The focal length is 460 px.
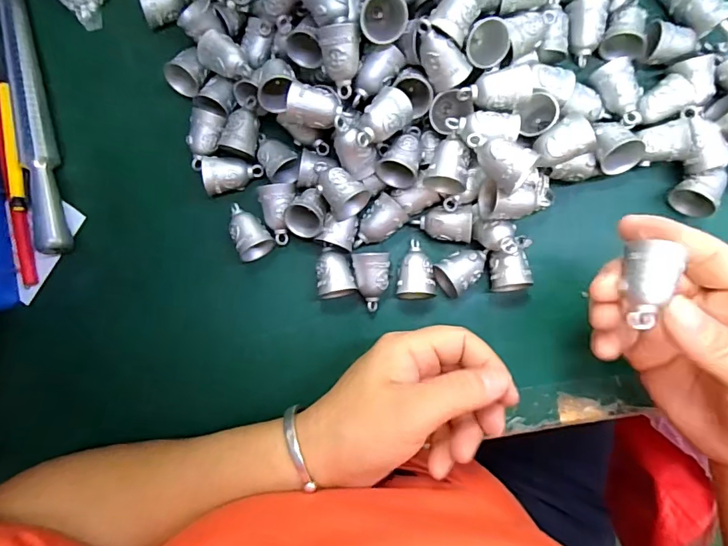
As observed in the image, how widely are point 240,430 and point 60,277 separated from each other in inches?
6.91

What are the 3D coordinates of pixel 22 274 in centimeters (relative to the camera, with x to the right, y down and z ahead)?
(-22.9, 0.1, 29.3)

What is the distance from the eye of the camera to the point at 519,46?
0.27 metres

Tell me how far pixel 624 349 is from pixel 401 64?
200 mm

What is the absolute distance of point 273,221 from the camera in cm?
28.8

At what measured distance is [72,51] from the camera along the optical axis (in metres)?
0.31

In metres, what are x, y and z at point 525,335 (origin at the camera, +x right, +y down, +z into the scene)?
(0.103, 0.040, 0.301)

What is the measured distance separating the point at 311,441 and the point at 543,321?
16.8 centimetres

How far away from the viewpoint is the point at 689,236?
0.735ft

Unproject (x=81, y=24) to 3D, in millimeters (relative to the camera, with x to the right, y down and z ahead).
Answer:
(-197, -173, 308)

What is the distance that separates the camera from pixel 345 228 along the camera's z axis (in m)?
0.28

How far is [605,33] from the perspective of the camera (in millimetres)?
294

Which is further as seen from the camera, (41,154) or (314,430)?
(41,154)

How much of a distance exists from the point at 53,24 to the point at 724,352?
1.427 ft

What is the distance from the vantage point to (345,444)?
8.60 inches

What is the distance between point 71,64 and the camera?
30.8cm

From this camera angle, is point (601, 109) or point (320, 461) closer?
point (320, 461)

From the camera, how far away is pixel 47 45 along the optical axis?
1.002 feet

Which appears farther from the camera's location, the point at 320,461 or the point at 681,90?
the point at 681,90

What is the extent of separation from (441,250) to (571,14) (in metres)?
0.17

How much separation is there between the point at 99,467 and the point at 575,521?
36.6cm
